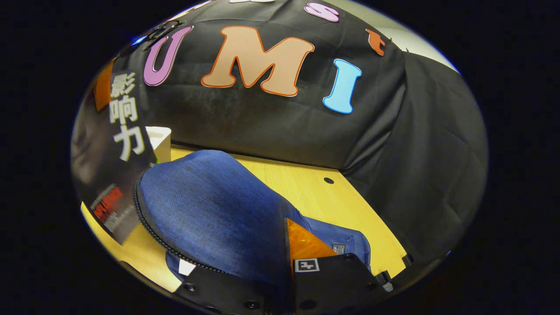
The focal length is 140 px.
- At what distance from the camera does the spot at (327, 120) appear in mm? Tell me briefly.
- 591 mm from the camera.
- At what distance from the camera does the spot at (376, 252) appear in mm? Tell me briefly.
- 282 mm from the camera.
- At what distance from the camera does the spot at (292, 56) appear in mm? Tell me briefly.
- 384 mm from the camera.
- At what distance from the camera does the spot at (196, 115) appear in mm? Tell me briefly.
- 454 mm from the camera.
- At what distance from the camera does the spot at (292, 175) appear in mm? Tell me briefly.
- 609 mm from the camera.
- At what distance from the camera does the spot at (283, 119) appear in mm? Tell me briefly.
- 551 mm from the camera.
